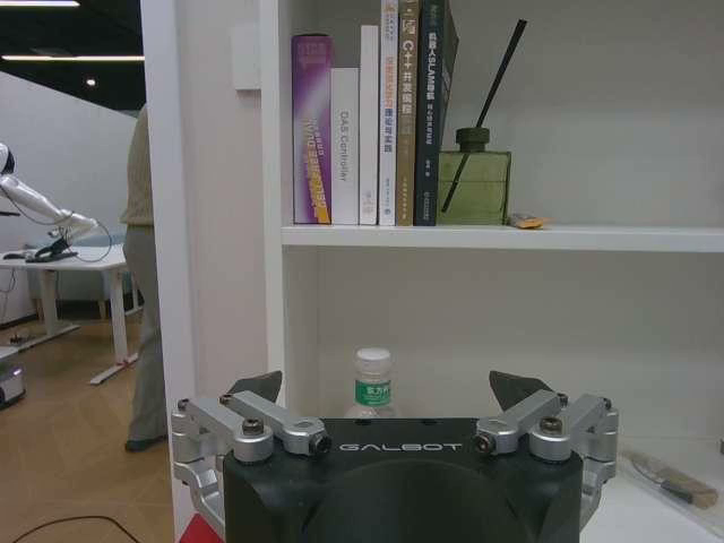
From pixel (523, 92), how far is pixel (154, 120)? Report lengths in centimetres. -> Around 55 cm, point to point.
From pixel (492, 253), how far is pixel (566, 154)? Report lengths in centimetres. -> Around 18 cm, point to point.
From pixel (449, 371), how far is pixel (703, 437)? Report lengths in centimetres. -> Around 42 cm, point to point.
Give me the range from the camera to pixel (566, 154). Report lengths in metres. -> About 0.65 m from the camera.
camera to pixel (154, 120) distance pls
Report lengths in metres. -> Close to 0.67 m.
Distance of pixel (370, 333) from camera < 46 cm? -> No.
